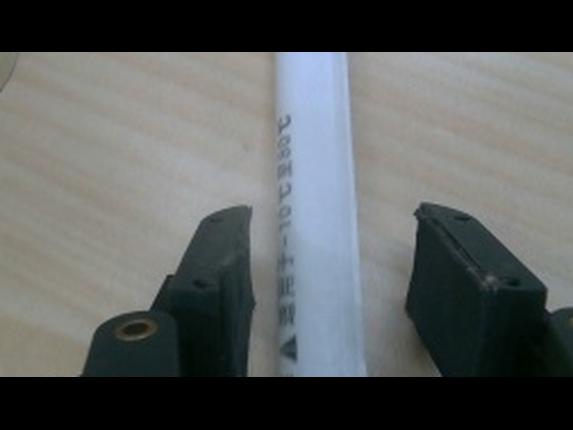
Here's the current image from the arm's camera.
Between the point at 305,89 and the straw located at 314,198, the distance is 1.5 in.
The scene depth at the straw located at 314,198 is 4.0 in.
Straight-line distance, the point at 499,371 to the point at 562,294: 2.0 in.
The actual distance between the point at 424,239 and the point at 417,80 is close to 2.5 in.
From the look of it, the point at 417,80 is 5.3 in from the camera.
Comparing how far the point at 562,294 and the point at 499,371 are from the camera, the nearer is the point at 499,371.
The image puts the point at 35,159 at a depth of 5.0 in.
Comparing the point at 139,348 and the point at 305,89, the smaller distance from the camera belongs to the point at 139,348.
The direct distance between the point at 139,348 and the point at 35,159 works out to 3.3 in.
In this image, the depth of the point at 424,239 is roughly 3.4 in.
